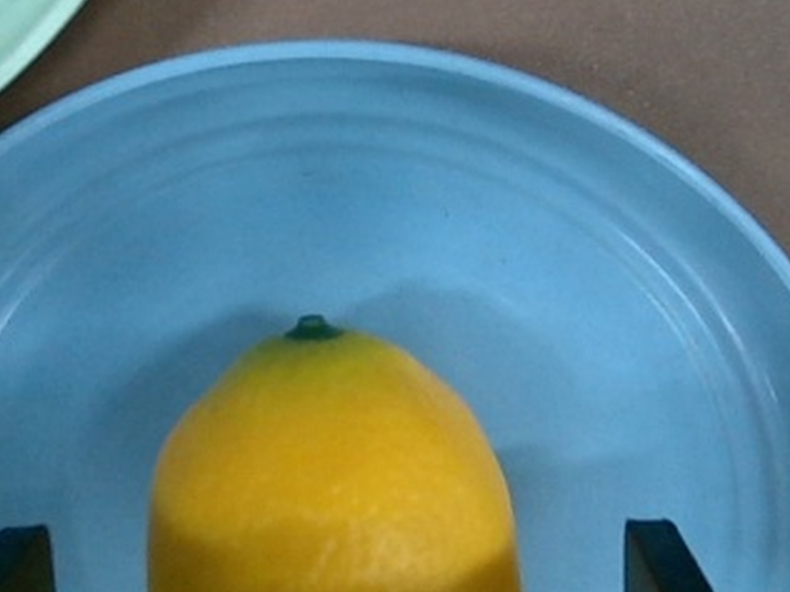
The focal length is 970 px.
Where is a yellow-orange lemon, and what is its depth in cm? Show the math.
Location: (336, 545)
Endpoints: (148, 552), (516, 552)
Size in pixels = 516 - 148 = 368 px
True size ~ 5.7 cm
Depth = focal length * true size / size in pixels = 970 * 5.7 / 368 = 15.0 cm
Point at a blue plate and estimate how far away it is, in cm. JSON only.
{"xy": [673, 335], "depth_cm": 17.1}
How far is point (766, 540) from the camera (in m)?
0.174
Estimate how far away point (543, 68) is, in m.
0.176
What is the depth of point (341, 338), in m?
0.165
